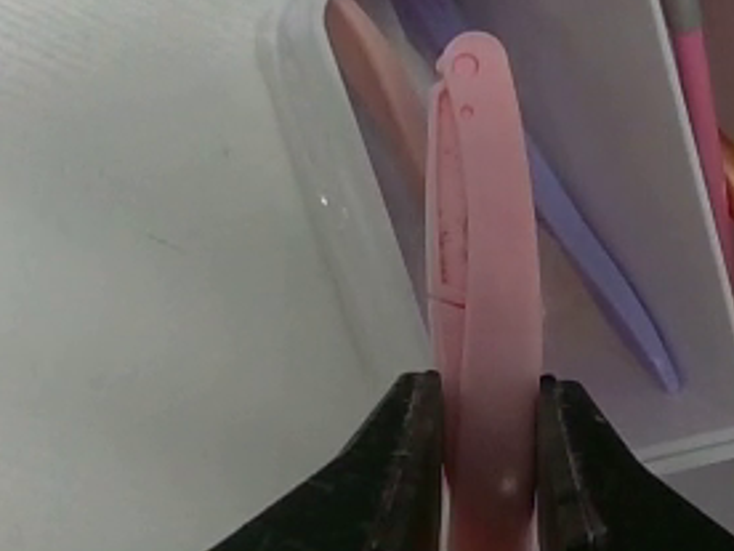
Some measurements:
Query: Say whether the point at (312, 46) is located less than 10 centimeters from the camera that shot this.
(A) Yes (B) No
Result: B
Query: Work out which of the point at (248, 291) and the point at (679, 118) is closer to the camera.
(A) the point at (248, 291) (B) the point at (679, 118)
Result: B
Query: What's the distance to the point at (570, 347) from the camera position?
(A) 42.6 centimeters (B) 21.0 centimeters (C) 29.9 centimeters
Result: B
Query: Tell me how far into the scene the point at (35, 121) sits, measured from the camera.
(A) 45.3 centimeters (B) 22.3 centimeters
Result: B
Query: The point at (567, 315) — depth?
(A) 32.3 centimeters (B) 21.5 centimeters
Result: B
